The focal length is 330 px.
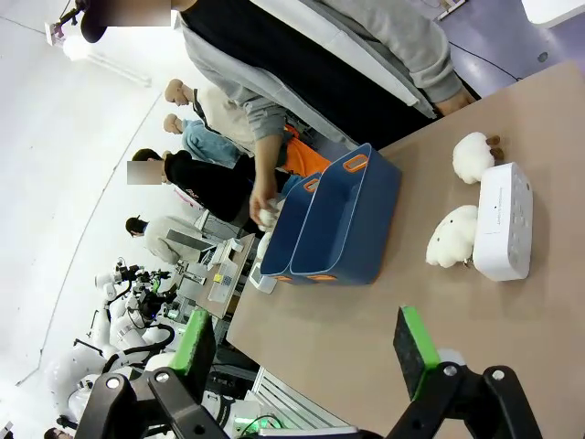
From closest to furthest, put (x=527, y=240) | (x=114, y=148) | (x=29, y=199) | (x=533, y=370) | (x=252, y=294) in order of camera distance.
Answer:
(x=533, y=370) → (x=527, y=240) → (x=252, y=294) → (x=29, y=199) → (x=114, y=148)

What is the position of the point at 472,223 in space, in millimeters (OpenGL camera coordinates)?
(240, 3, -400)

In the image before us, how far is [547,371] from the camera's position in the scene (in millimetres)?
245

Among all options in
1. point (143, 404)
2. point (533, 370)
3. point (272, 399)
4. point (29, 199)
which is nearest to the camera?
point (143, 404)

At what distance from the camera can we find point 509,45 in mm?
1468

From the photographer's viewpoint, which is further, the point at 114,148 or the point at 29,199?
the point at 114,148

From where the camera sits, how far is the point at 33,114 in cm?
354.4

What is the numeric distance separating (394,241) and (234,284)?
4.717 ft

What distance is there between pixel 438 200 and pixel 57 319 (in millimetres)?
4912

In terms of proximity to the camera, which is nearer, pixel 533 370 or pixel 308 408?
pixel 533 370

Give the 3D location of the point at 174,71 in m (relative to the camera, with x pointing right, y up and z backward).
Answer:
(-1.666, 2.160, -4.079)

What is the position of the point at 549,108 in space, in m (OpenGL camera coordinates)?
(0.381, 0.175, -0.362)

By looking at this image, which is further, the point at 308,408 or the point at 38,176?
the point at 38,176

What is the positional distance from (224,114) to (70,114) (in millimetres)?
3611

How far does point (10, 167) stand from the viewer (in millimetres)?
3404

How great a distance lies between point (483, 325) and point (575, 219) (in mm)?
174

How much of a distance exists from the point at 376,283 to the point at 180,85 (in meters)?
2.010

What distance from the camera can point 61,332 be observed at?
143.61 inches

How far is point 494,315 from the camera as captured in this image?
0.344m

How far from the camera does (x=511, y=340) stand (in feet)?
1.003

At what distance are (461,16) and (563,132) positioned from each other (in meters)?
2.536

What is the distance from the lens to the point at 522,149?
0.393 m

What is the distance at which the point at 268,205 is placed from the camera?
1.039 meters
